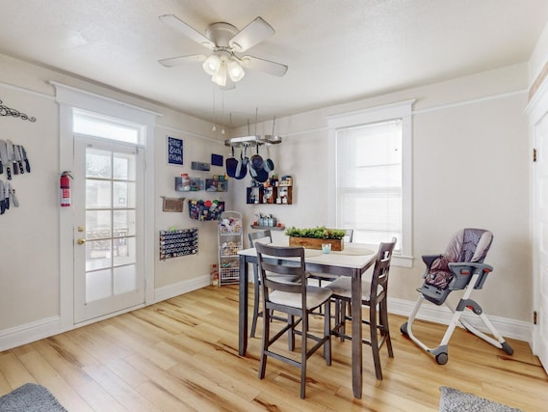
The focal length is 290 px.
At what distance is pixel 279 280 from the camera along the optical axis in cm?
270

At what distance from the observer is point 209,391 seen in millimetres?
1986

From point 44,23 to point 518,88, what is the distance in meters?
3.93

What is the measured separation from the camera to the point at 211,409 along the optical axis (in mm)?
1811

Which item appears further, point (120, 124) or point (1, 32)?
point (120, 124)

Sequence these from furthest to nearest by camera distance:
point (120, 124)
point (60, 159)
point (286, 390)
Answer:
1. point (120, 124)
2. point (60, 159)
3. point (286, 390)

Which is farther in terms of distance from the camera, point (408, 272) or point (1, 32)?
point (408, 272)

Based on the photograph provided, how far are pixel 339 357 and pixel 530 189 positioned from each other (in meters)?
2.25

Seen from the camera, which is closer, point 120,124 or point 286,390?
point 286,390

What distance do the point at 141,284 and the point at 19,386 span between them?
157cm

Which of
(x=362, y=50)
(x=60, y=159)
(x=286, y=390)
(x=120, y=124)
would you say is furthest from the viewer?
(x=120, y=124)

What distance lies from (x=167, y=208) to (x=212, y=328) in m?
1.70

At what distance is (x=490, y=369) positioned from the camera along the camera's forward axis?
2.22 metres

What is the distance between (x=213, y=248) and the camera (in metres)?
4.54

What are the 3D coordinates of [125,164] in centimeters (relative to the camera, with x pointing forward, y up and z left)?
(341, 49, 174)

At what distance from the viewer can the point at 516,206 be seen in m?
2.70

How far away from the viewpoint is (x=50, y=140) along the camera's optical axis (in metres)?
2.78

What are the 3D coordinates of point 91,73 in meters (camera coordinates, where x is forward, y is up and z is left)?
(2.81, 1.28, 1.77)

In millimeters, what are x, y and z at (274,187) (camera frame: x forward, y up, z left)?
(4262, 269, 1)

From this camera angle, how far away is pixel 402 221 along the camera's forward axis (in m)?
3.30

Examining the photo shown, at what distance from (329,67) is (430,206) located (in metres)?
1.80

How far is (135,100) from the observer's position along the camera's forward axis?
348cm

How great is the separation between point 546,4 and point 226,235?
13.4 feet
